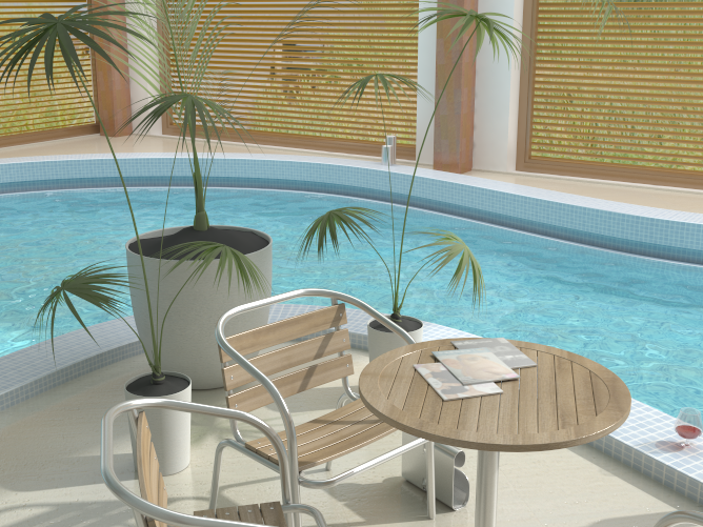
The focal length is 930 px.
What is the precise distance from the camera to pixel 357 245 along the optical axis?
7732mm

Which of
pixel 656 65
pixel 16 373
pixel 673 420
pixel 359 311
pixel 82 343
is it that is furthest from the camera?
pixel 656 65

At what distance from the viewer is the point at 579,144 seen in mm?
16518

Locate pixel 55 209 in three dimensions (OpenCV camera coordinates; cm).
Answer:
(-290, -52, 904)

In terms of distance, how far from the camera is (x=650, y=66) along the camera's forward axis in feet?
29.4

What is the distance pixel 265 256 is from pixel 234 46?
809cm

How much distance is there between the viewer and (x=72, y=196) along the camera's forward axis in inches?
381

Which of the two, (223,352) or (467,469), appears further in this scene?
(467,469)

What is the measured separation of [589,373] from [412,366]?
48cm

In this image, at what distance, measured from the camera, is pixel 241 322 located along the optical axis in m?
4.07

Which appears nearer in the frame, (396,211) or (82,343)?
(82,343)

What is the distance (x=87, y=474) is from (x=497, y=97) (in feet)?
22.5

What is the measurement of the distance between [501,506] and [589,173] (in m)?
6.49

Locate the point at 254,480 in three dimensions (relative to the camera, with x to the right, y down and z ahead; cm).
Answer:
(-36, 79, 342)

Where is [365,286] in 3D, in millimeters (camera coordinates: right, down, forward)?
(100, 164, 6622)

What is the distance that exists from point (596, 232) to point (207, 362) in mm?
4430

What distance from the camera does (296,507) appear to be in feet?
8.44

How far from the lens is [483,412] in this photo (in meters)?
2.30

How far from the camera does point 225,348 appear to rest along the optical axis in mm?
2820

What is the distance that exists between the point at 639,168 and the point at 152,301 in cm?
629

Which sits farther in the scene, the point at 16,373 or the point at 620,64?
the point at 620,64

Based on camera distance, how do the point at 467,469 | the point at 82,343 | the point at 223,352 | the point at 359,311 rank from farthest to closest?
the point at 359,311
the point at 82,343
the point at 467,469
the point at 223,352

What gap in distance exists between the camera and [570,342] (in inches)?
219
